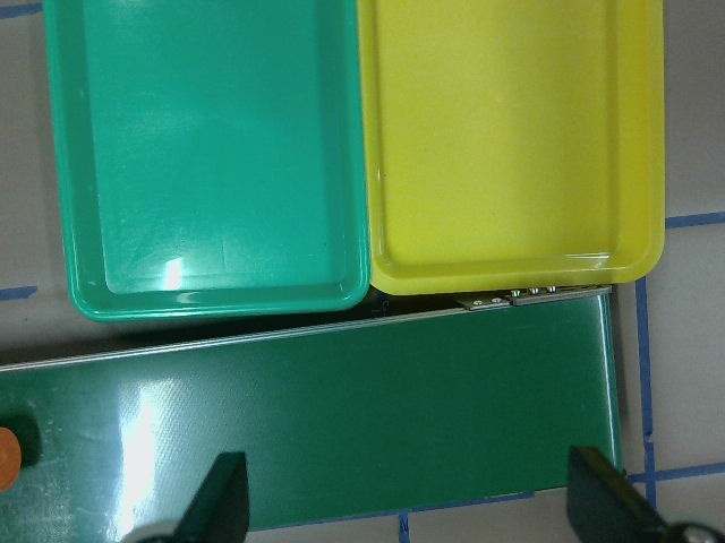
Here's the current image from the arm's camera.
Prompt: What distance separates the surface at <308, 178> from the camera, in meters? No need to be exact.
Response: 0.46 m

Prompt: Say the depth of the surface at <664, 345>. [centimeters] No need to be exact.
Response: 49 cm

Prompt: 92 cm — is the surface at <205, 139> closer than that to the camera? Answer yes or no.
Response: Yes

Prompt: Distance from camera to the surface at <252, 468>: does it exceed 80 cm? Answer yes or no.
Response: No

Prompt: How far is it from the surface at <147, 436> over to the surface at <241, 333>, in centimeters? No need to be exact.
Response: 11 cm

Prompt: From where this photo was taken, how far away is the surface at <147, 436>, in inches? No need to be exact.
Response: 16 in

